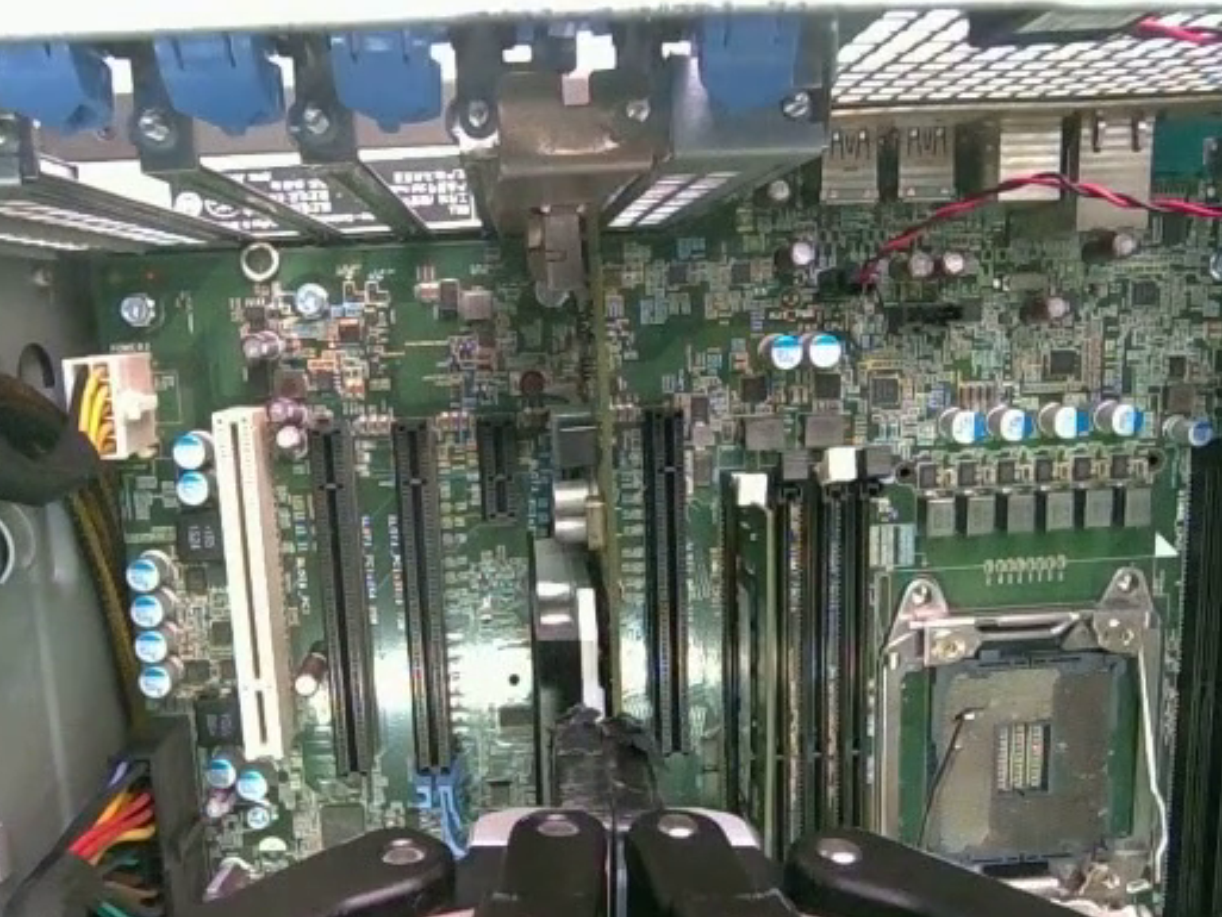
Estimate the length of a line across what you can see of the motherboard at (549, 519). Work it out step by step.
Physical span ≈ 27.7 cm
Endpoints: (122, 501), (1193, 547)
Span in pixels = √((1193 − 122)² + (547 − 501)²) = 1072 px
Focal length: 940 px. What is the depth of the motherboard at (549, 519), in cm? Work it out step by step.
Distance = focal length × physical span / span in pixels = 940 × 27.7 / 1072 = 24.3 cm
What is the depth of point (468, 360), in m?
0.23
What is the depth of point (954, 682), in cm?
24.6
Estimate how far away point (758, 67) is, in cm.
10.7
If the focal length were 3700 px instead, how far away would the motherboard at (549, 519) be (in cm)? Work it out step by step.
Distance = focal length × physical span / span in pixels = 3700 × 27.7 / 1072 = 95.6 cm
